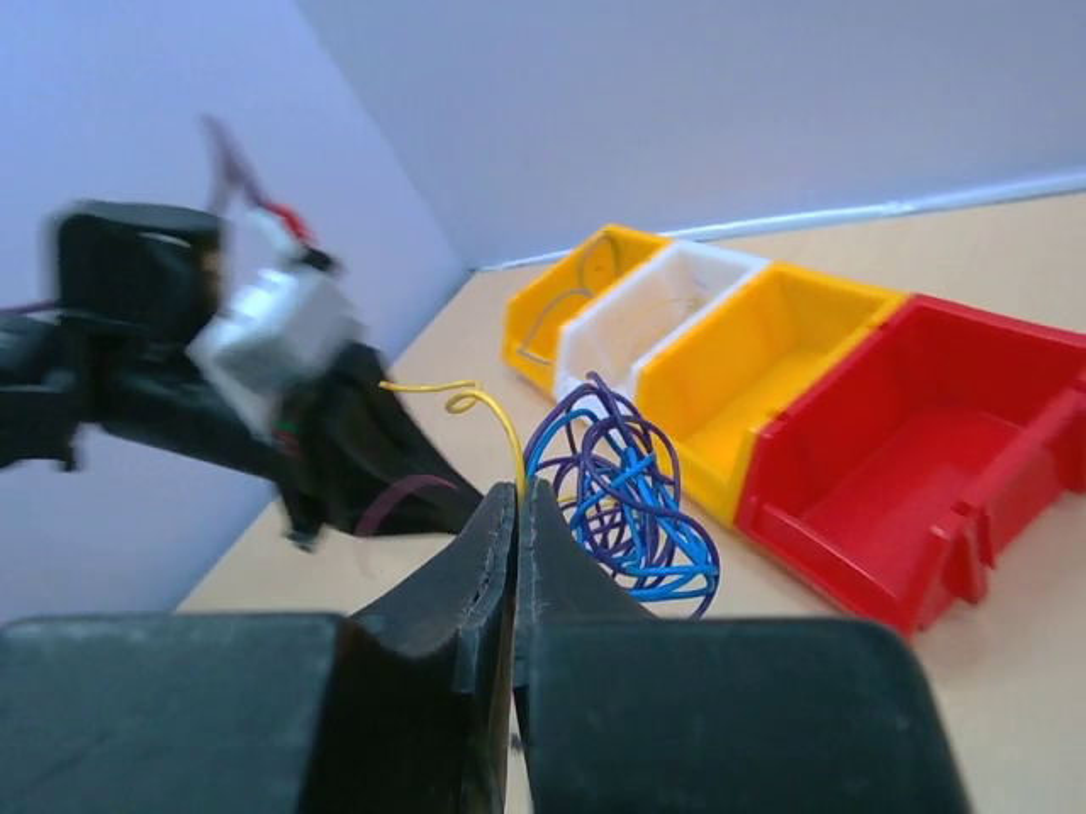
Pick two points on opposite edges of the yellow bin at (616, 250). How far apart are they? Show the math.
True size ≈ 17.9 cm
Edge pixels: (517, 369), (622, 228)
Size in the image = sqrt((622 - 517)^2 + (369 - 228)^2) = 176 px
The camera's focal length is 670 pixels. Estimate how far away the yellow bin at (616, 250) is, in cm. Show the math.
Depth = focal length * true size / size in the image = 670 * 17.9 / 176 = 68.1 cm
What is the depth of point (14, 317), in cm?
30.4
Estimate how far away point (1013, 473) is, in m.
0.295
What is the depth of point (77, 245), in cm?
27.5
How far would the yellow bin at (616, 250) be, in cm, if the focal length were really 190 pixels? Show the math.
Depth = focal length * true size / size in the image = 190 * 17.9 / 176 = 19.3 cm
